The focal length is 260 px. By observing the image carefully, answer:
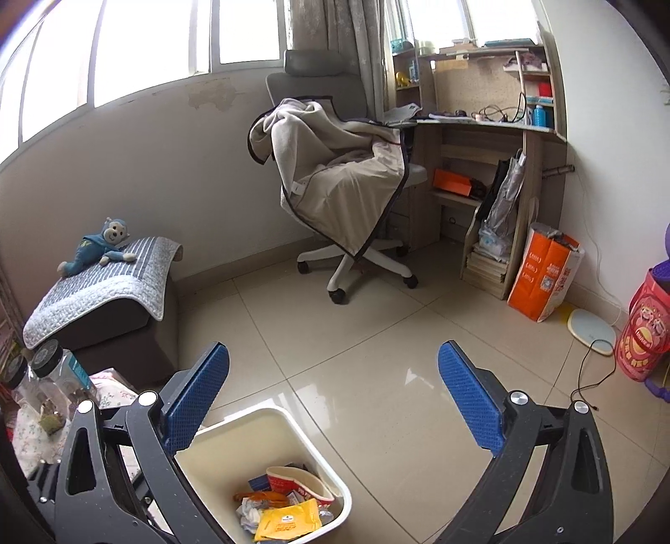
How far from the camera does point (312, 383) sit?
70.1cm

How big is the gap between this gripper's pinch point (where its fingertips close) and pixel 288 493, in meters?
0.446

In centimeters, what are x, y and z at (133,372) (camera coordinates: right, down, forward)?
(-64.1, 31.3, 58.7)

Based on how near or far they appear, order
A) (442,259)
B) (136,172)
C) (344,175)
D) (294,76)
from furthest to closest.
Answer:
(442,259) → (294,76) → (136,172) → (344,175)

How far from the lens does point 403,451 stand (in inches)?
19.45

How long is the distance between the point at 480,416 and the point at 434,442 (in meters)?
0.594

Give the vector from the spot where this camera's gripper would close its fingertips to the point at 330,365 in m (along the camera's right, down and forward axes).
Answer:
(-0.018, 0.245, 0.630)

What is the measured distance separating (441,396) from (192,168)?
131.3 cm

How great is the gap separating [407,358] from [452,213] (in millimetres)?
1085

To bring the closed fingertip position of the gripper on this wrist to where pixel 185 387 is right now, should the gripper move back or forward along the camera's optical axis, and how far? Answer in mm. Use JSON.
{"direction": "back", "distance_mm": 55}

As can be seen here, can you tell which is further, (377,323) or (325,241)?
(325,241)

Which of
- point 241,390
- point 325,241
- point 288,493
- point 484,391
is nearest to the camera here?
point 484,391

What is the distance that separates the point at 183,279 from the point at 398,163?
1.128m

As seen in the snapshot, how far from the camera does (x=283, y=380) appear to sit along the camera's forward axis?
2.354 feet

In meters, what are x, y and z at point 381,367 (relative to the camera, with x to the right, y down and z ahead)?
(0.139, 0.283, 0.739)

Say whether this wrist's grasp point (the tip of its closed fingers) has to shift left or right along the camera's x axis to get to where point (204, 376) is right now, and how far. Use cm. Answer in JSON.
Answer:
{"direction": "left", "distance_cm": 5.2}

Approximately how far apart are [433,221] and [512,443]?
1.510 metres

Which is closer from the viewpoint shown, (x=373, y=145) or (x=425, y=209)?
(x=373, y=145)

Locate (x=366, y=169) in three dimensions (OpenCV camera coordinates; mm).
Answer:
(98, -334, 776)

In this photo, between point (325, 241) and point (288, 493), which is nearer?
point (288, 493)

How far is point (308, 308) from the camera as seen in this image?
1024 millimetres

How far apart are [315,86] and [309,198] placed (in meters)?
0.698

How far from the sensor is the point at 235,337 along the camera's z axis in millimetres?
891

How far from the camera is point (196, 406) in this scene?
76mm

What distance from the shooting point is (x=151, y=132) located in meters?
0.808

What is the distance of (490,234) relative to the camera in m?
0.921

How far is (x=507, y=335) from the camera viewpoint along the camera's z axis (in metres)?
0.762
